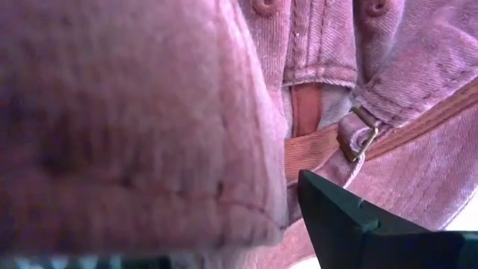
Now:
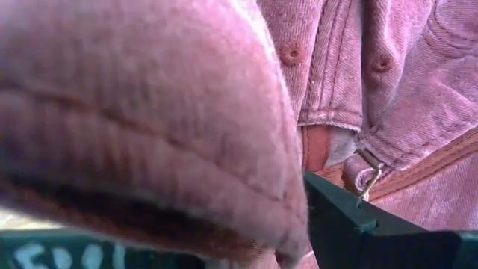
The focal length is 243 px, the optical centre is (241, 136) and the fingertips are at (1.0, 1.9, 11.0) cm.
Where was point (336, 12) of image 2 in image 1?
out of view
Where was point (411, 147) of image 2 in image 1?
[411, 101]
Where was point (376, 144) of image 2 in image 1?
[373, 100]
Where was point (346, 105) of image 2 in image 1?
[337, 59]
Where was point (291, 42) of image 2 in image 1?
out of view
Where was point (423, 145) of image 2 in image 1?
[425, 98]
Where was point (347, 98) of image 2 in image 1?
[338, 50]
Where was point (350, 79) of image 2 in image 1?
[340, 28]
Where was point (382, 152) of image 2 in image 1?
[379, 109]
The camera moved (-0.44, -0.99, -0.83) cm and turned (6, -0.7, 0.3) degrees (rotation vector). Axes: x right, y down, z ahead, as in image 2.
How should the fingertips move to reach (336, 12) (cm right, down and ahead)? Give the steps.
In image 1: out of view, so can't triangulate
Estimated depth ≈ 11.2 cm
Right of the camera = (x − centre x) × depth / focal length = (336 − 241) × 11.2 / 243 = 4.4 cm
Down from the camera = (y − centre y) × depth / focal length = (12 − 136) × 11.2 / 243 = -5.7 cm
From the fingertips = (right, down, depth) − fingertips = (4.4, -5.7, 11.2) − (1.0, 1.9, 11.0) = (3.4, -7.6, 0.2) cm
If I closed now, would that point be between the fingertips? no
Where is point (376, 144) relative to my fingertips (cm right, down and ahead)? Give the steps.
In image 1: (373, 100)
Lens distortion: small
With the camera's turn undone = (373, 100) rotated by (-6, 0.7, -0.3) degrees = (375, 125)
Shift in y = 125 − 144 = -19 px
Pixels from centre = 125 − 136 = -11 px
Depth = (focal length × move down − pixels from centre × move ahead) / shift = (243 × (-0.99) − (-11) × (-0.83)) / (-19) = (-240.57 − 9.13) / (-19) = -249.7 / (-19) = 13.1 cm
Right of the camera = (x − centre x) × depth / focal length = (376 − 241) × 13.1 / 243 = 7.3 cm
Down from the camera = (y − centre y) × depth / focal length = (144 − 136) × 13.1 / 243 = 0.4 cm
From the fingertips = (right, down, depth) − fingertips = (7.3, 0.4, 13.1) − (1.0, 1.9, 11.0) = (6.3, -1.5, 2.1) cm
If I closed now, would that point be between the fingertips? no
